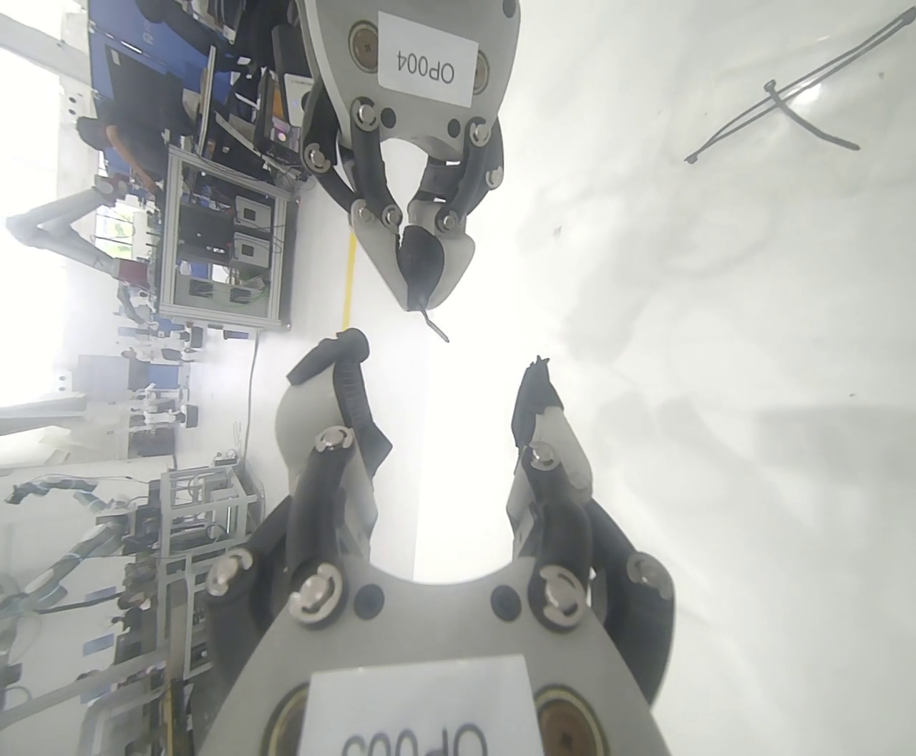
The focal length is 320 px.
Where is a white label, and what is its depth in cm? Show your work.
Position in the image: (424, 61)
Endpoints: (379, 49), (475, 72)
Size in the image = √((475 − 379)² + (72 − 49)²) = 99 px
Physical size ≈ 3.4 cm
Depth = focal length × physical size / size in the image = 320 × 3.4 / 99 = 11.0 cm
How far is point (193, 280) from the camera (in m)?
2.608
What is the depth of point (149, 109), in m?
2.220
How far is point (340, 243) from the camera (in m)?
2.247
